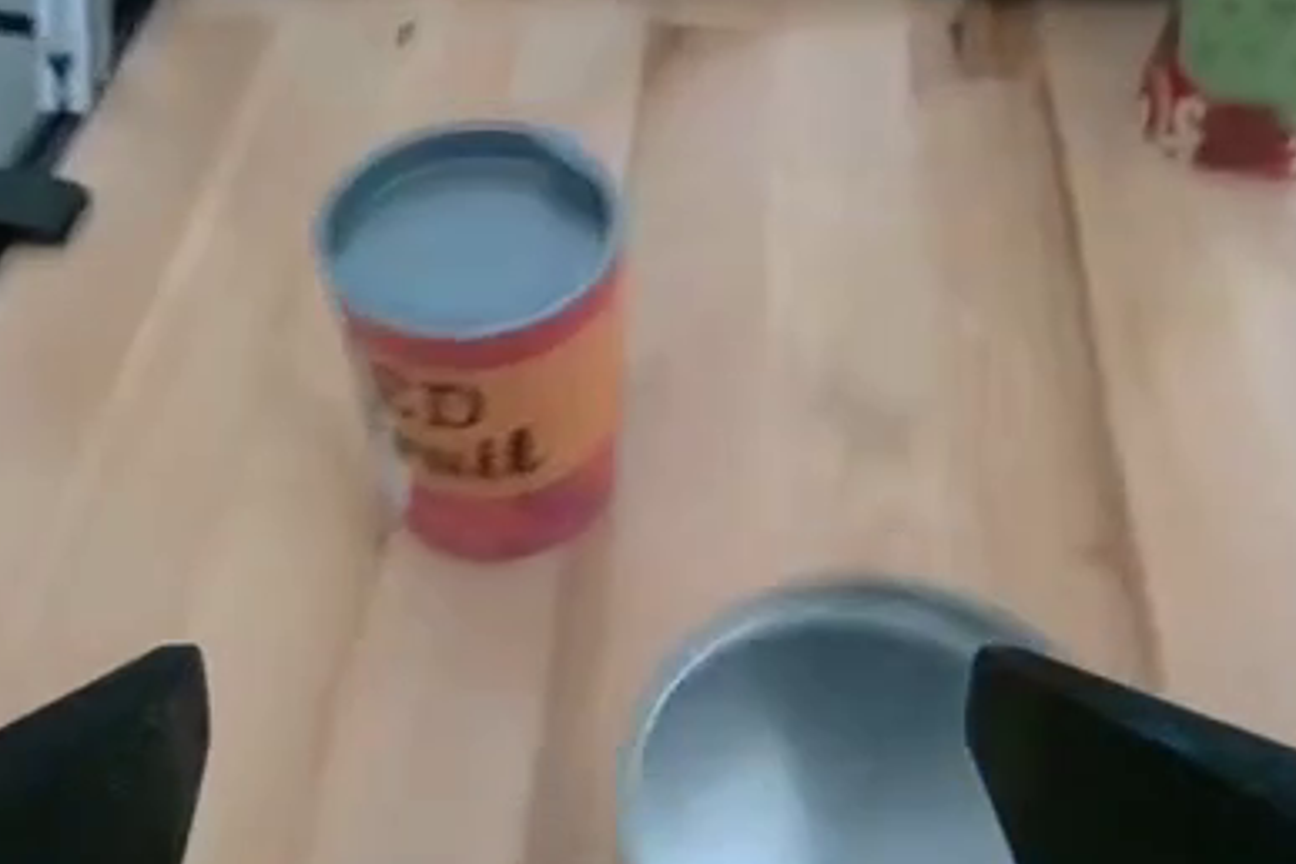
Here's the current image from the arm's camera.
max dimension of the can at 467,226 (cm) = 10
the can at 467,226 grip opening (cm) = 6
